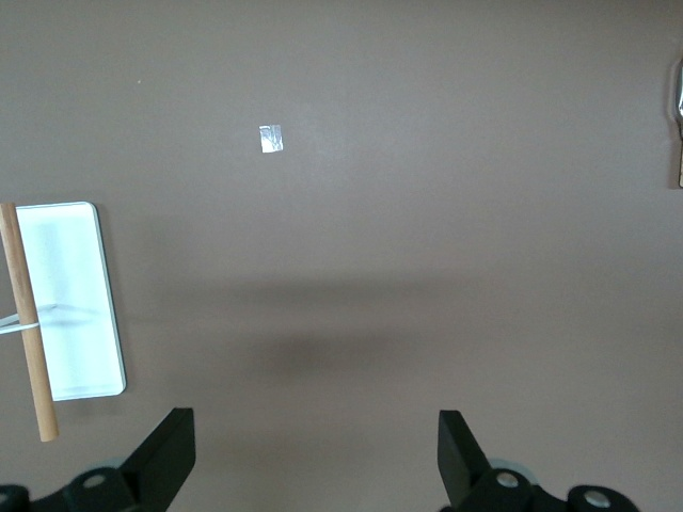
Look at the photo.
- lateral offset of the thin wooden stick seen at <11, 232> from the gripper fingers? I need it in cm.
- 30.4 centimetres left.
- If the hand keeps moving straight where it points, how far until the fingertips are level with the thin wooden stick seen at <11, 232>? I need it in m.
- 0.228 metres.
